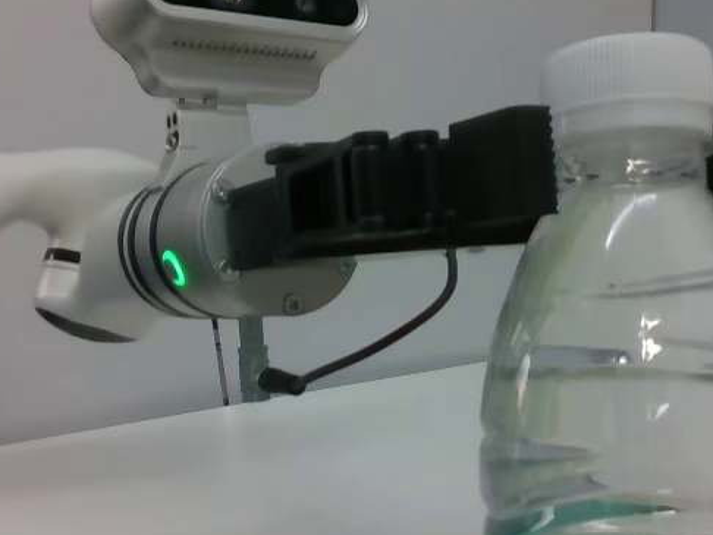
[request] closer one? the spot at [432, 334] / the spot at [72, 2]
[reply] The spot at [72, 2]
[request] What's the distance to the spot at [78, 465] from the camera position, in cm?
[reply] 68 centimetres
[request] Tell me the distance from the viewpoint to the spot at [244, 414]. Measure in cm.
[reply] 74 centimetres
